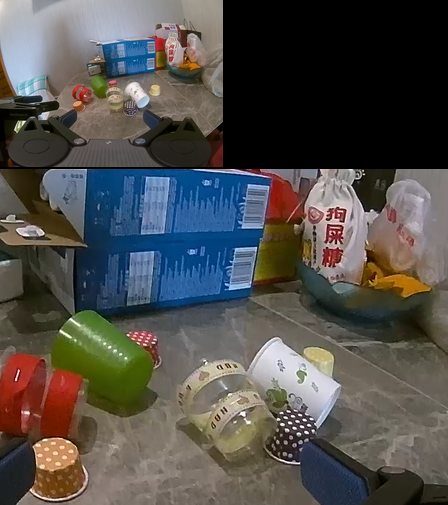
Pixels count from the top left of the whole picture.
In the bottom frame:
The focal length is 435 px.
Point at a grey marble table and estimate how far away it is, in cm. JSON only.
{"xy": [156, 490], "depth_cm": 31.3}
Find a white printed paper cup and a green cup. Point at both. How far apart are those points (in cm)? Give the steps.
White printed paper cup: at (296, 379), depth ≈ 37.4 cm
Green cup: at (103, 355), depth ≈ 38.6 cm
Gap across the image ≈ 17.3 cm
Depth gap = 38.6 - 37.4 = 1.2 cm
Total distance = √(gap across the image² + depth gap²) = √(17.3² + 1.2²) = 17.3 cm
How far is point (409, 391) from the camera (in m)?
0.468
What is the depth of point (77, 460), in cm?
29.8
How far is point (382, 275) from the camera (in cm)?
65.1
